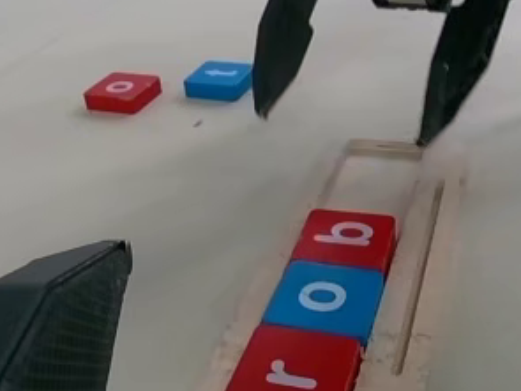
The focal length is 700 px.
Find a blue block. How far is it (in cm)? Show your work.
Location: (320, 298)
Opposite edges: (277, 287), (377, 309)
Apparent size = sqrt((377 - 277)**2 + (309 - 287)**2) = 102 px
Real size ~ 3.2 cm
Distance = focal length * real size / apparent size = 700 * 3.2 / 102 = 22.0 cm
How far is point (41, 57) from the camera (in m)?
0.438
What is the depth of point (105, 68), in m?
0.415
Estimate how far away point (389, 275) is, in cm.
23.0
